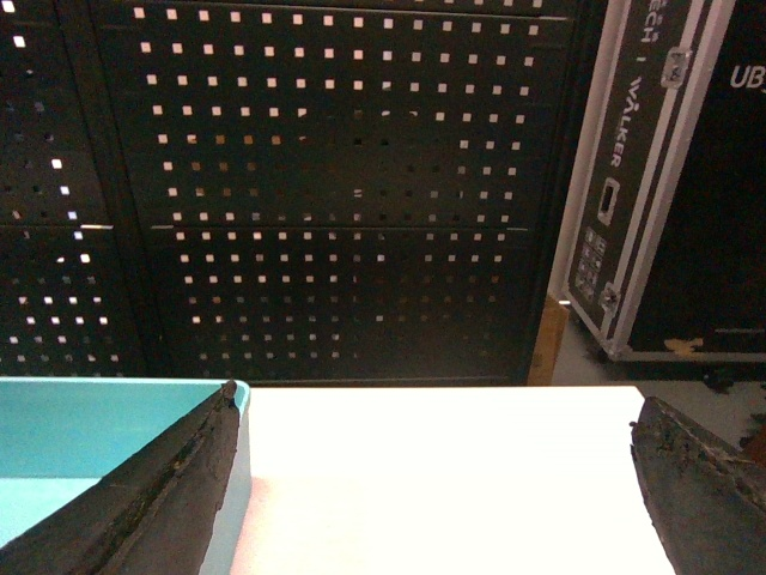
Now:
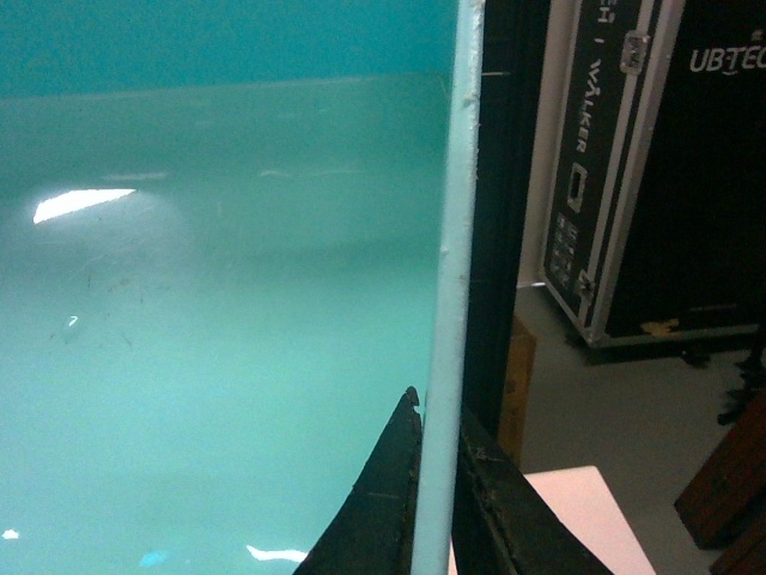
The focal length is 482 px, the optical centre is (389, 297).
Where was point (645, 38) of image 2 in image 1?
[688, 53]
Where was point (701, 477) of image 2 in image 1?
hidden
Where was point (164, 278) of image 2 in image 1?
out of view
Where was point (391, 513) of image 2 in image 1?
on the gripper
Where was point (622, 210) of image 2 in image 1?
[654, 219]
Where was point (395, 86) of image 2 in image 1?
out of view
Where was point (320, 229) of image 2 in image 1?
out of view
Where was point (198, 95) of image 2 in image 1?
out of view
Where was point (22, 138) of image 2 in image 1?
out of view
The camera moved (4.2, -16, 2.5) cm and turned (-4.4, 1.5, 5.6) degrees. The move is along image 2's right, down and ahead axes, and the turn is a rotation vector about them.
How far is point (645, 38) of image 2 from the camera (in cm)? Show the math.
In image 1: (688, 53)
Lens distortion: small
With the camera's turn undone = (688, 53) rotated by (4.4, -1.5, -5.6) degrees = (656, -20)
Parallax in y = -20 - 38 = -58 px
Pixels from centre = -20 - 297 = -317 px
Depth = (focal length · move down - pixels from centre · move ahead) / parallax = (482 · (-16) - (-317) · 2.5) / (-58) = (-7712 - (-792.5)) / (-58) = -6919.5 / (-58) = 119.3 cm
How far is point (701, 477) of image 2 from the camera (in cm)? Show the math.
In image 1: hidden, so can't triangulate
Depth ≈ 119.2 cm
